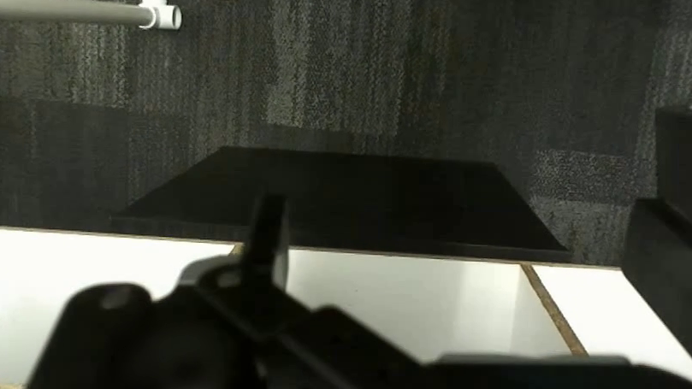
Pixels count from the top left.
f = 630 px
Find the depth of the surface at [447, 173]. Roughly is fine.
About 102 centimetres.

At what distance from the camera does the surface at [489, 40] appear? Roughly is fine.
Depth: 107 centimetres.

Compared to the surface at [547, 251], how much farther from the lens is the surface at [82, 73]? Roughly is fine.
Close to 47 centimetres.

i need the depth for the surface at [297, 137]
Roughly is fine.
114 centimetres or so.

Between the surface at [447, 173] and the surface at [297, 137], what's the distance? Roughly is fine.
Looks like 29 centimetres.

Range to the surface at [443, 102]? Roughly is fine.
Looks like 110 centimetres.

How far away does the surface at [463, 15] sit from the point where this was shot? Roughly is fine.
Around 106 centimetres.

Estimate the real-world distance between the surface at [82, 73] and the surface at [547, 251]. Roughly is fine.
approx 89 centimetres

